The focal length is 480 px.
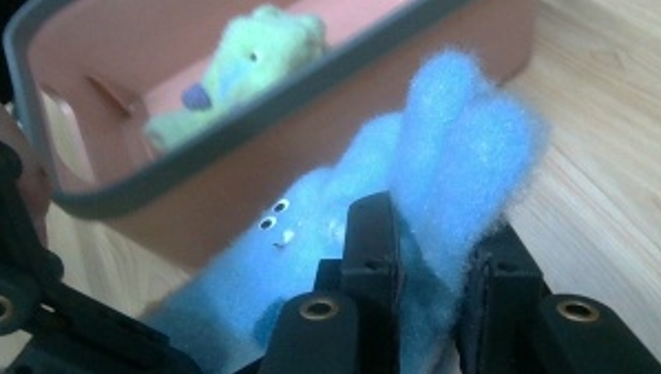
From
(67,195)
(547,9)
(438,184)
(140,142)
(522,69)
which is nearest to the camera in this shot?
(438,184)

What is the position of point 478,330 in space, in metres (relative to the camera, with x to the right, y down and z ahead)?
(0.024, 0.024, 0.076)

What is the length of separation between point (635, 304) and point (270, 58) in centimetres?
21.7

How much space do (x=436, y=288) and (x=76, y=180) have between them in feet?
0.66

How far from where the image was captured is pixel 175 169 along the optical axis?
0.647 feet

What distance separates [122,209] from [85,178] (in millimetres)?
75

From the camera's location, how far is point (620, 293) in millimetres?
192

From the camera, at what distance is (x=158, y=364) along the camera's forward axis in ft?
0.29

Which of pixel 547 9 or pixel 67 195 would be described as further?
pixel 547 9

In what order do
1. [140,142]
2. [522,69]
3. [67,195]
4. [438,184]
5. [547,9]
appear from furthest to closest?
[140,142]
[547,9]
[522,69]
[67,195]
[438,184]

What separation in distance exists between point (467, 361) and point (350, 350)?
3.0 centimetres

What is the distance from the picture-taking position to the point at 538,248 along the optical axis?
215 mm

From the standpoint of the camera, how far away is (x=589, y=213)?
0.22 m

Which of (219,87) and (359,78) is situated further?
(219,87)

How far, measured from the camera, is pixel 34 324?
0.08 m

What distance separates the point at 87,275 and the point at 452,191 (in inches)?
10.49

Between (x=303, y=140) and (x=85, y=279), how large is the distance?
0.16 metres

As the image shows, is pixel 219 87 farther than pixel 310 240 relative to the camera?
Yes

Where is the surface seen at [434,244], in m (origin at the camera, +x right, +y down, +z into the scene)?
(0.019, 0.011, 0.086)

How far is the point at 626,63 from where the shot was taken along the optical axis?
0.26m

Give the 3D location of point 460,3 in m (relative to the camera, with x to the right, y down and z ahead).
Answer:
(0.057, -0.079, 0.207)

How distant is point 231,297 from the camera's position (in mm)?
100

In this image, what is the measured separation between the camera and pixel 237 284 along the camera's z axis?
10.2cm
